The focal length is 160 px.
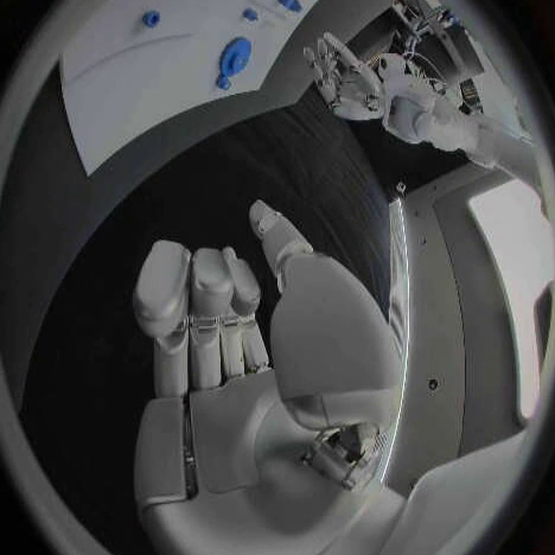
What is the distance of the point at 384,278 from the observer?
69.53 inches

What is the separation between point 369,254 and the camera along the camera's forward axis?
1535mm

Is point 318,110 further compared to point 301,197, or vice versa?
point 318,110

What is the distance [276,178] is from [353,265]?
2.819 feet

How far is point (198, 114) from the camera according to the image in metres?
0.211

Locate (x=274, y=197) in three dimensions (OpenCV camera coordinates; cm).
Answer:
(-1.4, -35.6, 84.2)

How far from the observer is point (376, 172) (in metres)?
2.438

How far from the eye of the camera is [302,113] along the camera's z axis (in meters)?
1.222

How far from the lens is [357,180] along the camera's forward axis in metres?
1.693

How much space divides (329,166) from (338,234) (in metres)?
0.553

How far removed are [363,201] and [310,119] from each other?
973 millimetres

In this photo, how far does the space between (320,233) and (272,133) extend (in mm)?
648

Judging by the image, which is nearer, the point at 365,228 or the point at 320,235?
the point at 320,235

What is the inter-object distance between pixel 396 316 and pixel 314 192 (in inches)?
60.23

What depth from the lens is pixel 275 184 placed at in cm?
86.4

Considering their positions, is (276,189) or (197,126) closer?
(197,126)

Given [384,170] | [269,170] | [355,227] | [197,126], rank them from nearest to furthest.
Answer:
1. [197,126]
2. [269,170]
3. [355,227]
4. [384,170]

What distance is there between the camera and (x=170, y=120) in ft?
0.538

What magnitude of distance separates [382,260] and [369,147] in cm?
177.9

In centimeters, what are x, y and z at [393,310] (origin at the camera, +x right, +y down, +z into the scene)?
(143.3, 32.0, 166.5)

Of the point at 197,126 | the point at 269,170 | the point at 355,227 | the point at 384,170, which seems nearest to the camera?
the point at 197,126

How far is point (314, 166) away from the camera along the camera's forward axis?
3.774 feet

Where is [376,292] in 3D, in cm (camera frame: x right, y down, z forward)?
(106.5, 12.7, 152.5)
